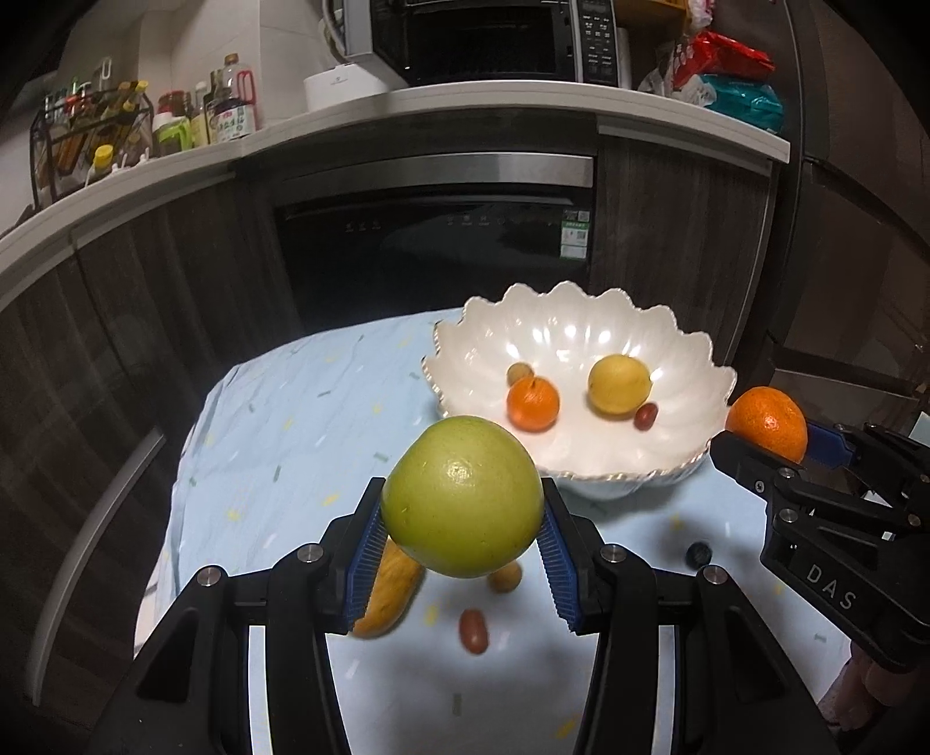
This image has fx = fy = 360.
Viewed in portrait after a clockwise quarter-turn, does the yellow lemon lie toward the bottom or top?

bottom

Which edge should a side-to-side scan start from, right or left, if the small mandarin at (533, 404) is meant to come after the dark blueberry?

right

Suppose the photo fades out column by column, beginning on the right. Is the yellow lemon gone before the middle of the picture?

yes

Imagine a barrier running down the right edge of the frame. Which would be nearer to it sideways, the green apple or the dark blueberry?

the dark blueberry

Consider two claims. First: the small tan fruit at (504, 578) is farther from the lens than the dishwasher. Second: the dishwasher is farther from the lens than the small tan fruit at (504, 578). Which one is correct, the first claim or the second claim?

the second claim

